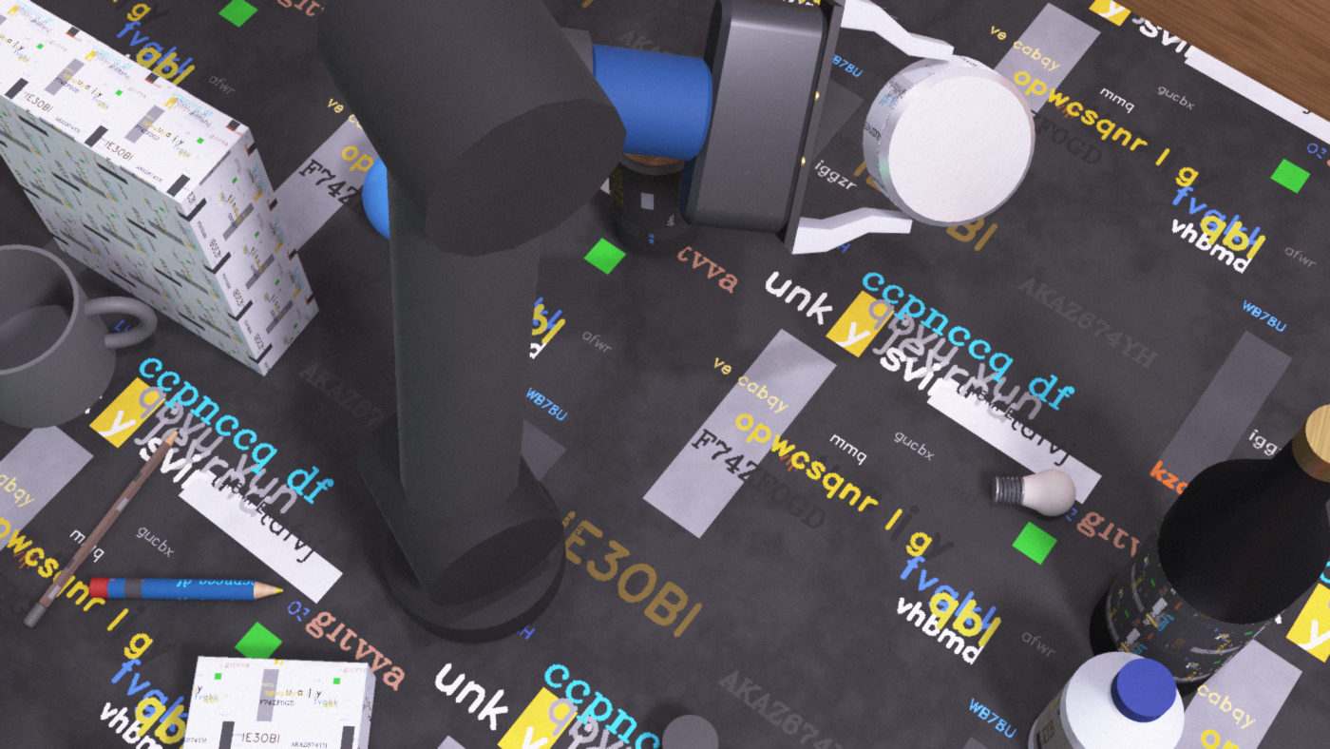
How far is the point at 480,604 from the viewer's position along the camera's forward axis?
3.148 feet

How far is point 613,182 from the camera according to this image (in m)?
1.044

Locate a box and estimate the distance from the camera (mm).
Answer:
(149, 186), 881 mm

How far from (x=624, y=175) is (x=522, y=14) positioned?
0.431 meters

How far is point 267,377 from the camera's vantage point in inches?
41.80

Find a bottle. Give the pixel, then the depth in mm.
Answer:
[1112,707], 845 mm

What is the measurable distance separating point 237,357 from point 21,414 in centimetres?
13.5

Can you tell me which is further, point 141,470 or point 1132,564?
point 141,470

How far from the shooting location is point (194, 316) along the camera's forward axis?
104.3 centimetres

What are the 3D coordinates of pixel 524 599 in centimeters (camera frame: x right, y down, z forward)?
(-8.2, 13.1, 96.1)

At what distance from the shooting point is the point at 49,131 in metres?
0.905

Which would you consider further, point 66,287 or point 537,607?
point 66,287

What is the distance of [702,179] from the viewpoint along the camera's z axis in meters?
0.828

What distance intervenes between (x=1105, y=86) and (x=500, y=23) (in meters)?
0.697

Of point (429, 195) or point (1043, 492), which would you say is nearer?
point (429, 195)

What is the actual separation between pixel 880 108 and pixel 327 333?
41.7cm

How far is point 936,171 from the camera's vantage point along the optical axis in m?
0.848

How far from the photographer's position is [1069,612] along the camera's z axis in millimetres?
996

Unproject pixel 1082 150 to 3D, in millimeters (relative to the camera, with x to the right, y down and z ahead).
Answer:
(289, -155, 1142)
